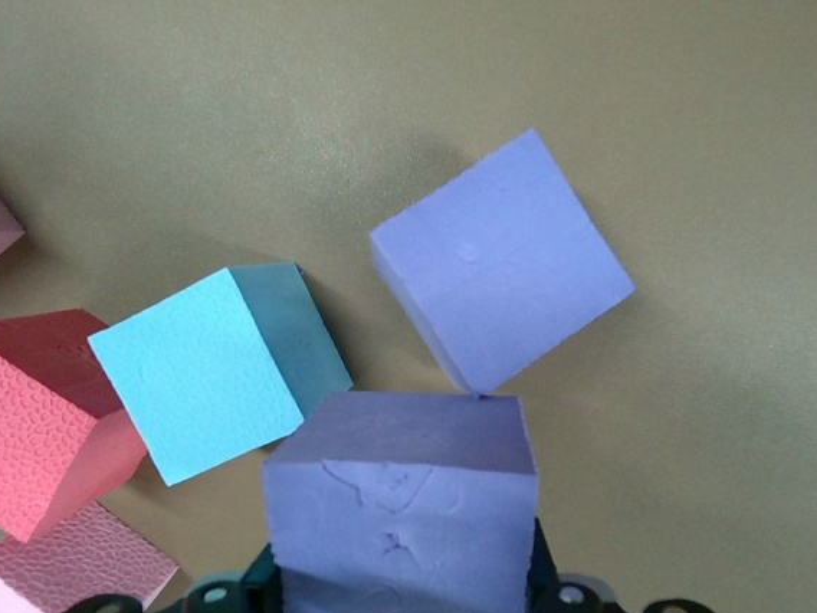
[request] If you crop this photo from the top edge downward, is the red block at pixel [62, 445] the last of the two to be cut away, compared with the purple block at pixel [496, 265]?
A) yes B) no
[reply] A) yes
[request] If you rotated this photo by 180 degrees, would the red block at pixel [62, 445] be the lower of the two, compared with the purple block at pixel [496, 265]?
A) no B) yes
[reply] A) no
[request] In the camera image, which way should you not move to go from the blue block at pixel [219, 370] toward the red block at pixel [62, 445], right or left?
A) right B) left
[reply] A) right
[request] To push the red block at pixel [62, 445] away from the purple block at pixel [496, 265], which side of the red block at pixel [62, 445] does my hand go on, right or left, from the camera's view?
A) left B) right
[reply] B) right
